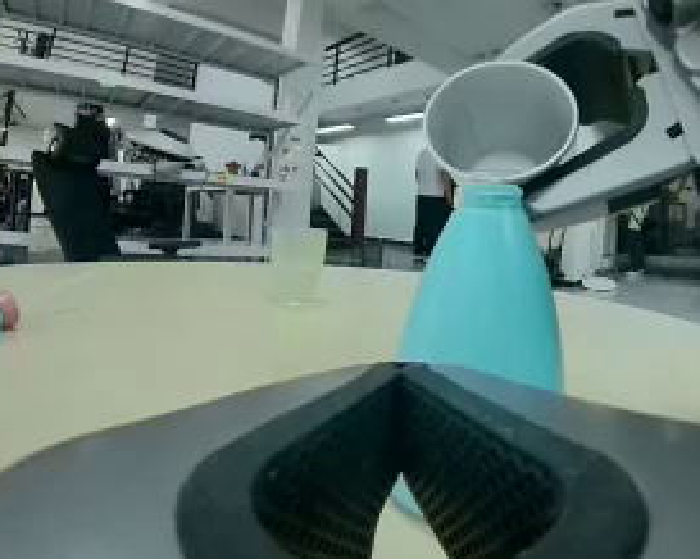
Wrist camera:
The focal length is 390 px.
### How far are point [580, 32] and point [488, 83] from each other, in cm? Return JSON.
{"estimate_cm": 6.2}

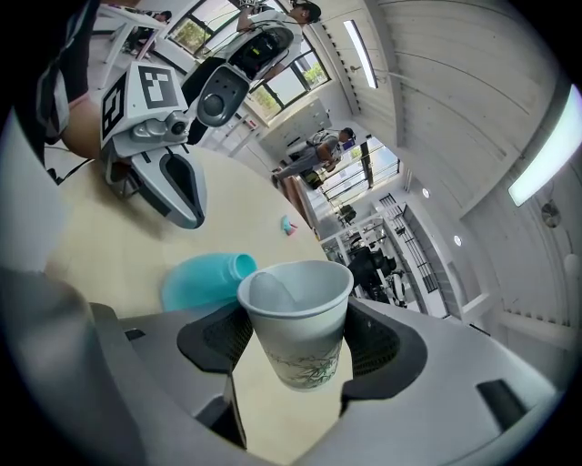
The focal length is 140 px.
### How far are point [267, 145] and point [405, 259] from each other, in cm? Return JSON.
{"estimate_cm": 392.4}

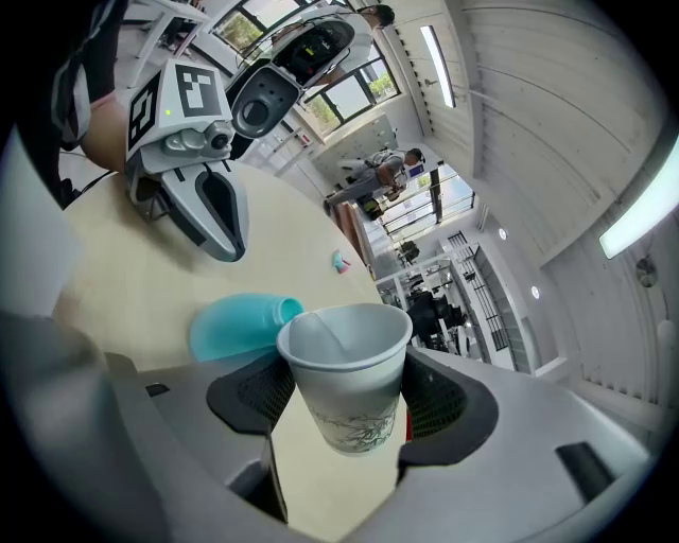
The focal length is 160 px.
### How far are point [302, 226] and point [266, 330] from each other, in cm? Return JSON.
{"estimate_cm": 34.3}

